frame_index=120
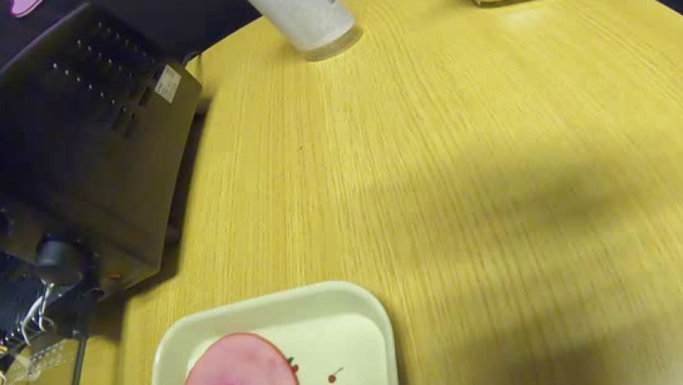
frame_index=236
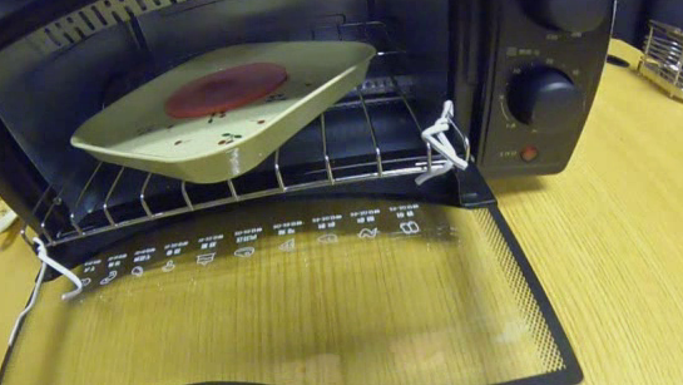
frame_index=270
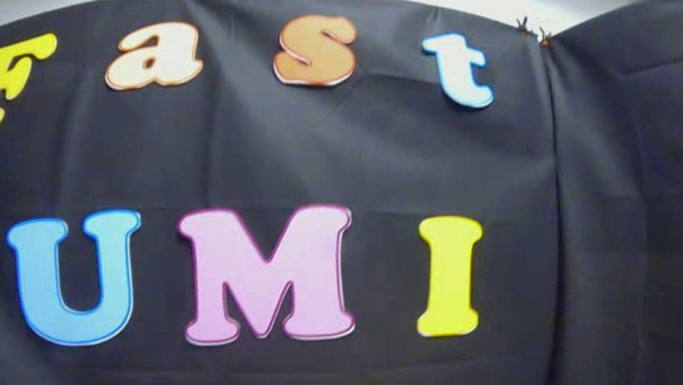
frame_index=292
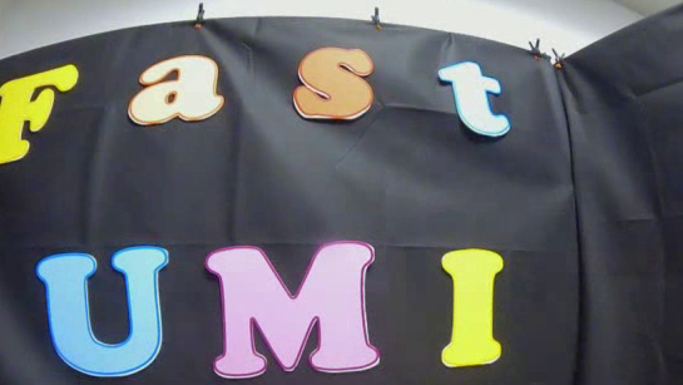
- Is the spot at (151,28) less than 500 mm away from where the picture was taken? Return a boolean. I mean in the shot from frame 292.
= false
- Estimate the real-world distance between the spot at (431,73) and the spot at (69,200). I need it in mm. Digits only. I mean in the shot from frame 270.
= 986
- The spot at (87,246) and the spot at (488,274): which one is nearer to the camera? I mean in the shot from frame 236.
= spot at (488,274)
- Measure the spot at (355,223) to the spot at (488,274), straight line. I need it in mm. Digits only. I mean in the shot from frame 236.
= 85
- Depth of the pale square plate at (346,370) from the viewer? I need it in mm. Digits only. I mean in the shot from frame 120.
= 165
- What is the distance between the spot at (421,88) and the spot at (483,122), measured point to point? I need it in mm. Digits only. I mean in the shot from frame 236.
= 53
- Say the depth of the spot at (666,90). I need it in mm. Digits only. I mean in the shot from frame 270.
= 795
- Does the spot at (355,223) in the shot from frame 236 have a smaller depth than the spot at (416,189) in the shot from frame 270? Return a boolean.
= true
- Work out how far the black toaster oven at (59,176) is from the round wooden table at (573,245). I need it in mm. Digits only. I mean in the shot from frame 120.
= 273
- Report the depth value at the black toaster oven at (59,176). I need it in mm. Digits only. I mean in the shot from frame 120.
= 207
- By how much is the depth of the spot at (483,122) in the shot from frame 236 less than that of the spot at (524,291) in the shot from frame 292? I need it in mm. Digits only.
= 751
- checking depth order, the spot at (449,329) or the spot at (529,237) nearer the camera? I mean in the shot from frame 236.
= spot at (449,329)
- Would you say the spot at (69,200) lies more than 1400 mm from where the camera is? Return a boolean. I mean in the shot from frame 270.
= false
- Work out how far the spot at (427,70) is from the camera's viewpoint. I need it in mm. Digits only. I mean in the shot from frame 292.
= 1155
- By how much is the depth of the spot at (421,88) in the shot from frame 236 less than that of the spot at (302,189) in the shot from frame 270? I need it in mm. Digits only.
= 680
